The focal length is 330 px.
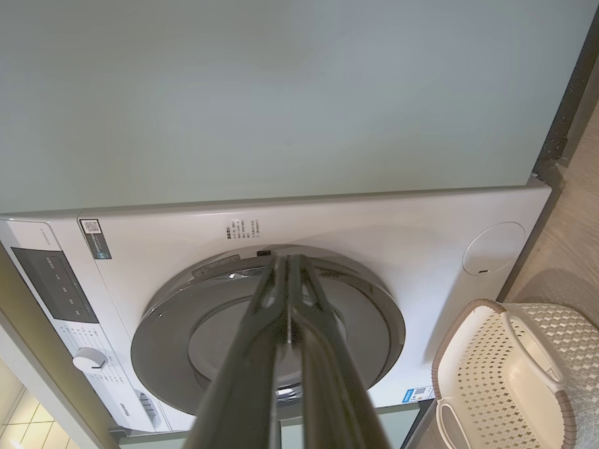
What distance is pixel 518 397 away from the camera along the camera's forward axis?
23.52 inches

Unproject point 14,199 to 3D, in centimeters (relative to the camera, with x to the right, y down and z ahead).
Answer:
(-33.5, -3.0, 35.9)

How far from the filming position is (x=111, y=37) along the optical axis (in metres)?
0.293

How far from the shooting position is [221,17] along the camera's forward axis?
0.302m

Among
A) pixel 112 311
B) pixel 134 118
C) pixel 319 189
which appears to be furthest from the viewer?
pixel 112 311

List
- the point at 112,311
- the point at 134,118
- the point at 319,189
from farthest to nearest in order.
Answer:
the point at 112,311 > the point at 319,189 > the point at 134,118

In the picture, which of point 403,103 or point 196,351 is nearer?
point 403,103

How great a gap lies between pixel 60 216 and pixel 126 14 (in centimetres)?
25.0

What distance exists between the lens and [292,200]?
42.9cm

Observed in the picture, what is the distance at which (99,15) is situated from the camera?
28.2cm

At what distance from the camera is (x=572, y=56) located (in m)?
0.376

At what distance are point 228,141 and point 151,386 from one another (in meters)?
0.449

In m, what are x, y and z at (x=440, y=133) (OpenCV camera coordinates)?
(0.176, -0.114, 0.405)

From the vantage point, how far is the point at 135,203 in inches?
15.28

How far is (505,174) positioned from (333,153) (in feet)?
0.839

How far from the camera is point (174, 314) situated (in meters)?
0.463

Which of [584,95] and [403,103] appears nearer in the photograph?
[403,103]

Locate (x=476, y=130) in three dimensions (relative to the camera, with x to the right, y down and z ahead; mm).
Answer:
(225, -119, 410)

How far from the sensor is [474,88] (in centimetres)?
37.9

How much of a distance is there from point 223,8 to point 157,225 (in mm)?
260

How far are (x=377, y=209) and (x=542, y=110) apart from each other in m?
0.243

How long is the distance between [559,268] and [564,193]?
4.65 inches

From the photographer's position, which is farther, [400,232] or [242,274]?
[400,232]
